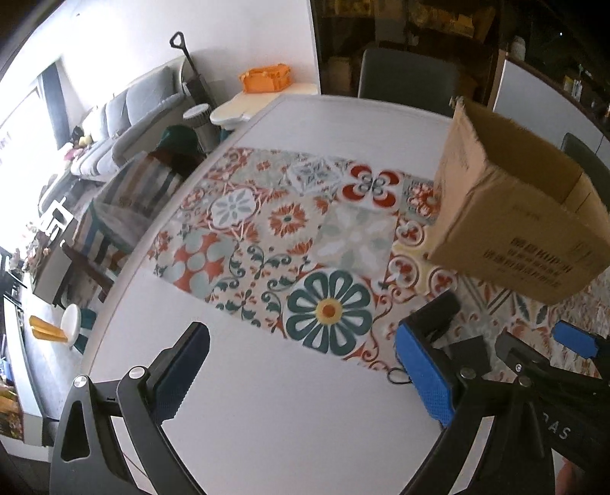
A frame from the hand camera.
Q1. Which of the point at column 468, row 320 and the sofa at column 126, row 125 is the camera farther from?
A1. sofa at column 126, row 125

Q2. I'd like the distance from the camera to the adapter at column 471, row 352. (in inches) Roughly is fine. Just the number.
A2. 7

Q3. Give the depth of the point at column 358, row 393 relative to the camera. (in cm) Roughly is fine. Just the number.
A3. 19

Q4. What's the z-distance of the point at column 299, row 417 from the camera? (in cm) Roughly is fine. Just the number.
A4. 19

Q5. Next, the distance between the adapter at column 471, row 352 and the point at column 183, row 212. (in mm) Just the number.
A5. 433

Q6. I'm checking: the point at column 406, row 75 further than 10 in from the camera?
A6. yep

